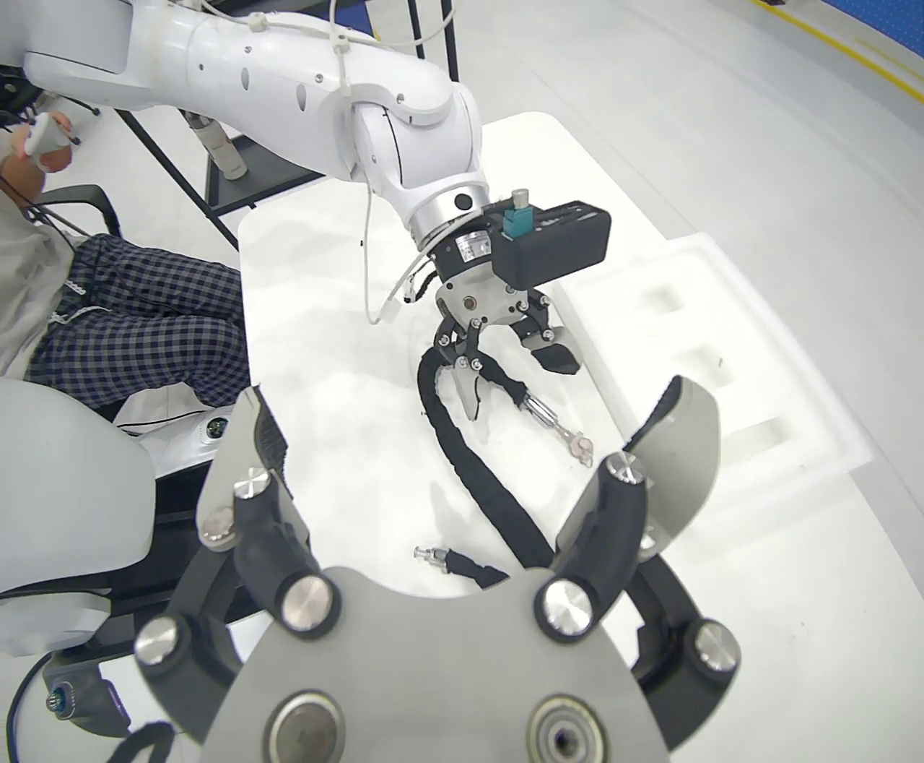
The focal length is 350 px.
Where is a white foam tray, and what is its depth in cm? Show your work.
Pixel: (662, 313)
Endpoints: (618, 263), (788, 495)
Span in the image = √((788 - 618)² + (495 - 263)²) = 288 px
True span ≈ 29.8 cm
Depth = focal length · true span / span in the image = 350 · 29.8 / 288 = 36.2 cm
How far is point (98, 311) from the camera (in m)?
0.617
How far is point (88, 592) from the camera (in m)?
0.311
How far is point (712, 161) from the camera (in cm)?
129.5
